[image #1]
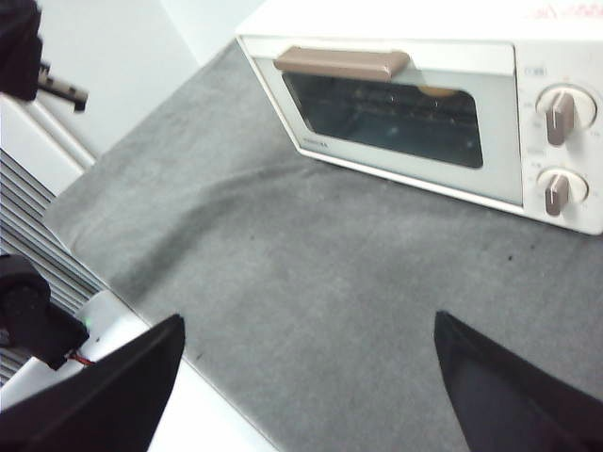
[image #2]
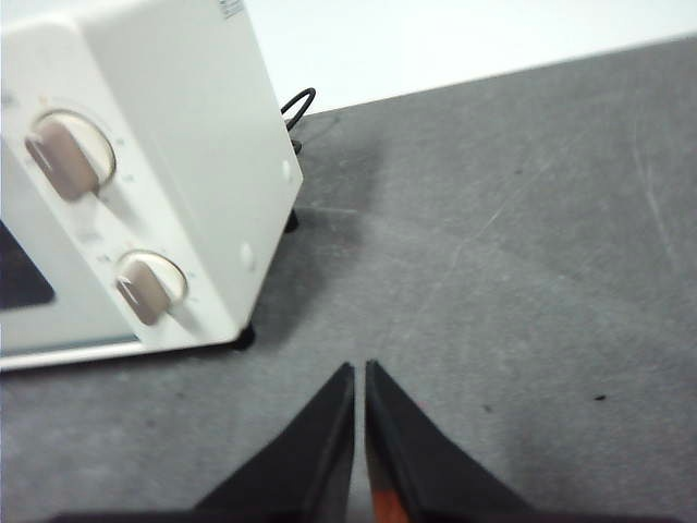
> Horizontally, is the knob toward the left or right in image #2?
left
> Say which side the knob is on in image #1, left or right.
right
